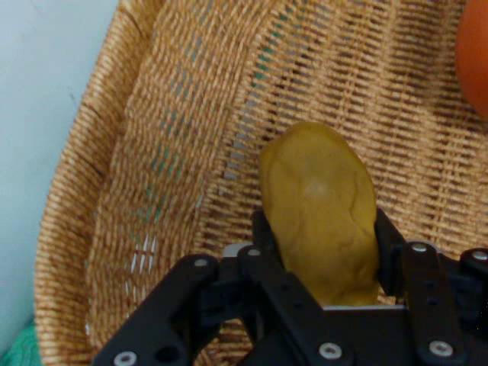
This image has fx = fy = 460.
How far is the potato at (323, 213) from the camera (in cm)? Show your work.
True span ≈ 4.2 cm
Edge pixels: (265, 217), (375, 211)
Span in pixels = √((375 - 265)² + (217 - 211)²) = 110 px
Distance from the camera = focal length × true span / span in pixels = 460 × 4.2 / 110 = 17.6 cm
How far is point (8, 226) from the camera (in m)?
0.380
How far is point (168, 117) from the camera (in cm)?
24.1
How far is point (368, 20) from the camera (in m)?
0.265
